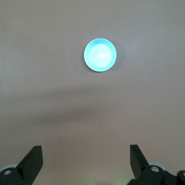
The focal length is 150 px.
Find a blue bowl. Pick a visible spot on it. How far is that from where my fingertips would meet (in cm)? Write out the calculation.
Where the fingertips would meet: pixel (86, 147), depth: about 16.4 cm
Blue bowl: pixel (99, 55), depth: about 59.1 cm
Ahead = object depth - fingertip depth = 59.1 - 16.4 = 42.7 cm
Right of the fingertips: about 2.6 cm
Down from the fingertips: about -20.9 cm
Straight-line distance = sqrt(ahead^2 + right^2 + down^2) = sqrt(42.7^2 + 2.6^2 + (-20.9)^2) = 47.6 cm
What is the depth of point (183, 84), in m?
0.60
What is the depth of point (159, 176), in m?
0.10
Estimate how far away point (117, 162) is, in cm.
66.9
